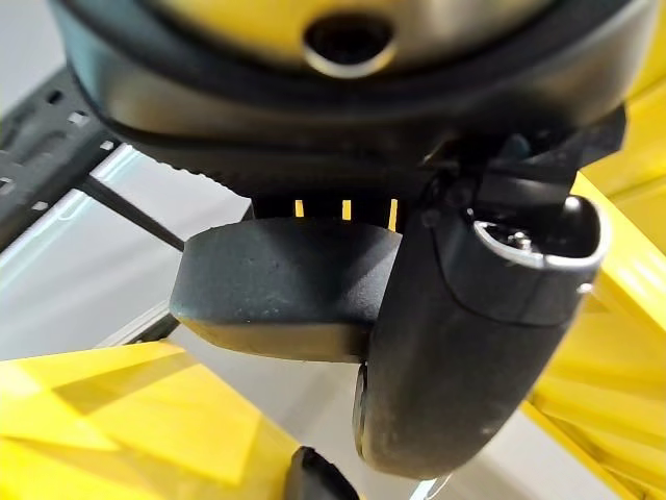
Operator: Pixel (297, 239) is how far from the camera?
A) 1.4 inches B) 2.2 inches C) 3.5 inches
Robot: C)
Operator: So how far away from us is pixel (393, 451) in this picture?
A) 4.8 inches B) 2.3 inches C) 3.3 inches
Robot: C)
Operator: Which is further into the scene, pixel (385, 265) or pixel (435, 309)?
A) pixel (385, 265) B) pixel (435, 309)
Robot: A)
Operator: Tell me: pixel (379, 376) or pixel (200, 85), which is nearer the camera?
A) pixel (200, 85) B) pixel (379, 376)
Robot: A)
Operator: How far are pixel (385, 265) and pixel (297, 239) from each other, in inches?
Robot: 1.0 inches
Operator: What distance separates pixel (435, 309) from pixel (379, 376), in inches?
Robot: 1.0 inches
